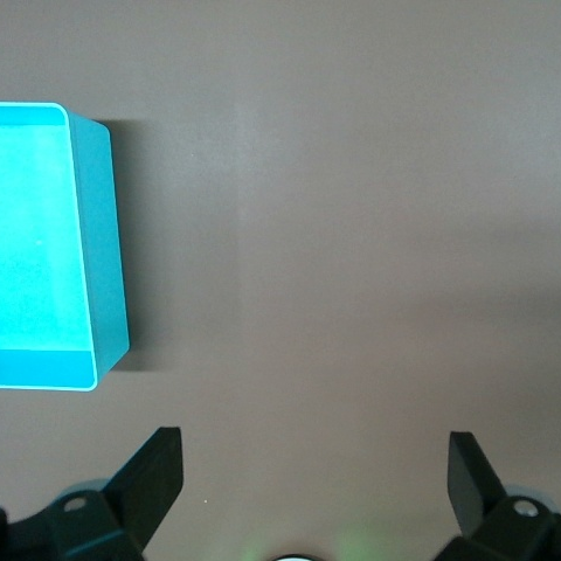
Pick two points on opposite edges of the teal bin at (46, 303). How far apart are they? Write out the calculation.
Real size ≈ 32.6 cm
Opposite edges: (47, 103), (47, 388)
Size in the image = 388 - 103 = 285 px
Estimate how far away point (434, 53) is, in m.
0.537
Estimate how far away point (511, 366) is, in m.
0.619
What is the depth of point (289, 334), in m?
0.616
